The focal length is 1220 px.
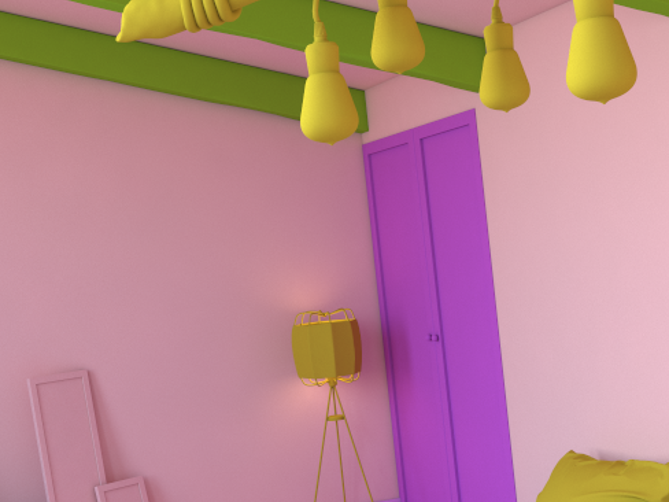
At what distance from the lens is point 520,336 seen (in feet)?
21.9

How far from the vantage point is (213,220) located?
318 inches

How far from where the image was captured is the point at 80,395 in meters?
7.64

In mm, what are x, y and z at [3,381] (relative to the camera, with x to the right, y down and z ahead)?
(-2079, 822, 7538)

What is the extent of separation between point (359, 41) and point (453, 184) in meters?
1.23

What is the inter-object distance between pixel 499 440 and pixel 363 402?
1541mm

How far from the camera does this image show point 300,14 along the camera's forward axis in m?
6.35

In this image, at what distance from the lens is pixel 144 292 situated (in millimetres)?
7882

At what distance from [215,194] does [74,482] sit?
2.08m

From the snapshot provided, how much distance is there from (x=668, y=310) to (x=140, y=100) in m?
3.91

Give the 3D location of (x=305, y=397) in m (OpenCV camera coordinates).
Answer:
(-0.20, 0.99, 8.24)

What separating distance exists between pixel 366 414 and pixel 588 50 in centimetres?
677

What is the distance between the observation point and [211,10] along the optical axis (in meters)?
2.15

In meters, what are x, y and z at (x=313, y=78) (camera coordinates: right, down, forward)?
(-0.04, -0.30, 2.10)

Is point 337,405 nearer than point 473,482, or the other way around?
point 473,482

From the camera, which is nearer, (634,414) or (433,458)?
(634,414)

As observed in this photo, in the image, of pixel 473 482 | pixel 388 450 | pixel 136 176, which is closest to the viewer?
pixel 473 482

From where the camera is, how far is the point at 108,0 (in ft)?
19.7

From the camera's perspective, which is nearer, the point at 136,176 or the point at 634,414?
the point at 634,414

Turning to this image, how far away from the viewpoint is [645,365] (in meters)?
5.64

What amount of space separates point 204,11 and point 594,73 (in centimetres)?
74

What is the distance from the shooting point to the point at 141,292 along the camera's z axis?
7.88 meters

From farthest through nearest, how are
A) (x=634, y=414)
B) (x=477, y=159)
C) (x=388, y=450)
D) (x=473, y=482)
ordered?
1. (x=388, y=450)
2. (x=473, y=482)
3. (x=477, y=159)
4. (x=634, y=414)
